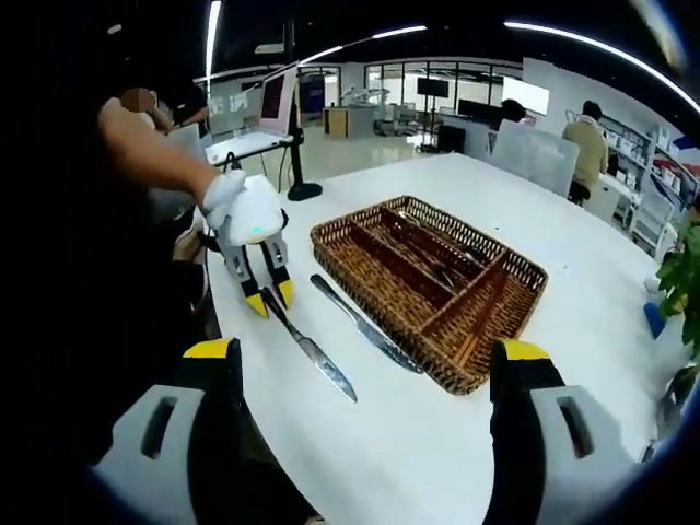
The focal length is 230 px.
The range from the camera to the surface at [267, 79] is 66.5 cm.
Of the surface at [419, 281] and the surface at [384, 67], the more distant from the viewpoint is the surface at [384, 67].
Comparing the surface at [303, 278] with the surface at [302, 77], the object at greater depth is the surface at [302, 77].
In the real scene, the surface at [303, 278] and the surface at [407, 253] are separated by 18.8 cm, point to point.
